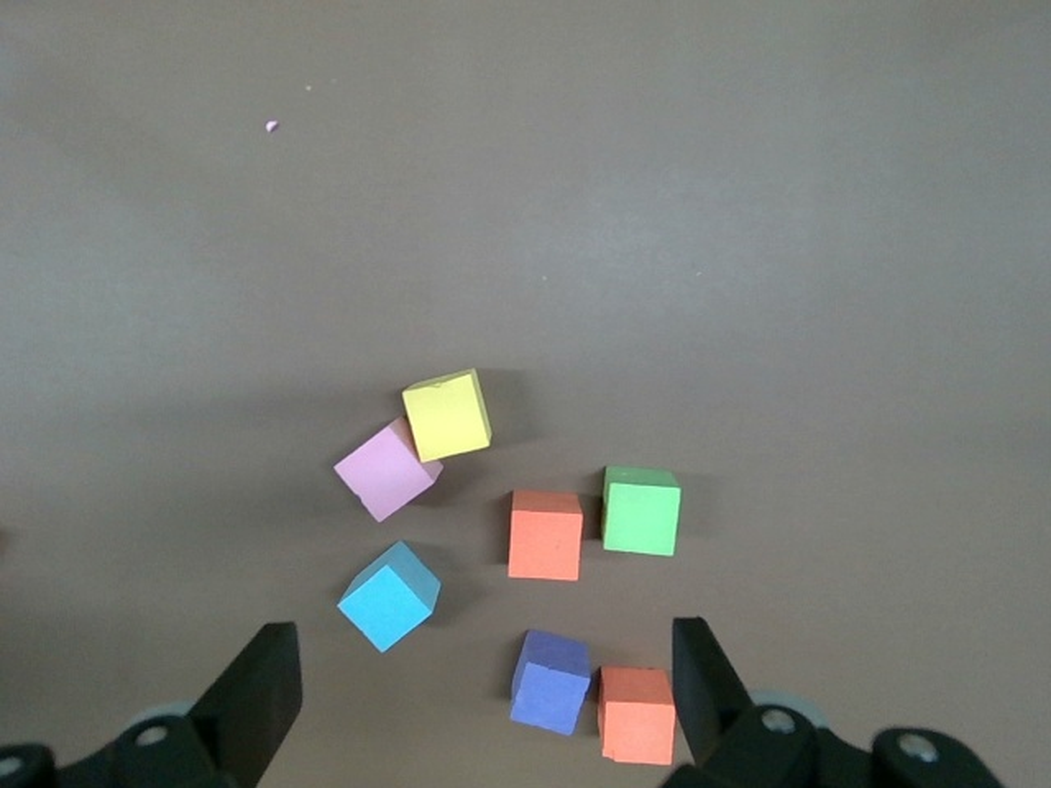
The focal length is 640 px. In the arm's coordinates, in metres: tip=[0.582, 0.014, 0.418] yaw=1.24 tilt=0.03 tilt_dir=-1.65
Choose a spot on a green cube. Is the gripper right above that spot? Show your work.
Green cube: at (641, 513)
Where the gripper would land: (527, 404)
Error right in the image: about 0.096 m
Error up in the image: about -0.086 m
Image right, in the arm's axes = (cos(yaw), sin(yaw)) = (cos(1.24), sin(1.24)) = (0.325, 0.946)
Image up, in the arm's axes = (-sin(yaw), cos(yaw)) = (-0.946, 0.325)
Move = error right * image right + error up * image up = 0.096 * (0.325, 0.946) + (-0.086) * (-0.946, 0.325) = (0.113, 0.063) m
Goal = tip + move = (0.582, 0.014) + (0.113, 0.063) = (0.695, 0.077) m
Distance to move = sqrt(0.113^2 + 0.063^2) = 0.129 m
Lined up (within 0.02 m)? 0.129 >= 0.02, so no
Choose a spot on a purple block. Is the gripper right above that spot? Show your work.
Purple block: at (385, 471)
Where the gripper would land: (527, 404)
Error right in the image: about -0.118 m
Error up in the image: about -0.048 m
Image right, in the arm's axes = (cos(yaw), sin(yaw)) = (cos(1.24), sin(1.24)) = (0.325, 0.946)
Image up, in the arm's axes = (-sin(yaw), cos(yaw)) = (-0.946, 0.325)
Move = error right * image right + error up * image up = -0.118 * (0.325, 0.946) + (-0.048) * (-0.946, 0.325) = (0.007, -0.127) m
Goal = tip + move = (0.582, 0.014) + (0.007, -0.127) = (0.589, -0.113) m
Distance to move = sqrt(0.007^2 + (-0.127)^2) = 0.127 m
Lined up (within 0.02 m)? 0.127 >= 0.02, so no
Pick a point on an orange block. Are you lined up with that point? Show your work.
Orange block: at (546, 517)
Where the gripper would land: (527, 404)
Error right in the image: about 0.017 m
Error up in the image: about -0.088 m
Image right, in the arm's axes = (cos(yaw), sin(yaw)) = (cos(1.24), sin(1.24)) = (0.325, 0.946)
Image up, in the arm's axes = (-sin(yaw), cos(yaw)) = (-0.946, 0.325)
Move = error right * image right + error up * image up = 0.017 * (0.325, 0.946) + (-0.088) * (-0.946, 0.325) = (0.089, -0.013) m
Goal = tip + move = (0.582, 0.014) + (0.089, -0.013) = (0.671, 0.001) m
Distance to move = sqrt(0.089^2 + (-0.013)^2) = 0.090 m
Lined up (within 0.02 m)? 0.090 >= 0.02, so no
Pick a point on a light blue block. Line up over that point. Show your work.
Light blue block: at (391, 598)
Where the gripper would land: (527, 404)
Error right in the image: about -0.116 m
Error up in the image: about -0.158 m
Image right, in the arm's axes = (cos(yaw), sin(yaw)) = (cos(1.24), sin(1.24)) = (0.325, 0.946)
Image up, in the arm's axes = (-sin(yaw), cos(yaw)) = (-0.946, 0.325)
Move = error right * image right + error up * image up = -0.116 * (0.325, 0.946) + (-0.158) * (-0.946, 0.325) = (0.112, -0.161) m
Goal = tip + move = (0.582, 0.014) + (0.112, -0.161) = (0.694, -0.147) m
Distance to move = sqrt(0.112^2 + (-0.161)^2) = 0.196 m
Lined up before moving (within 0.02 m)? 0.196 >= 0.02, so no
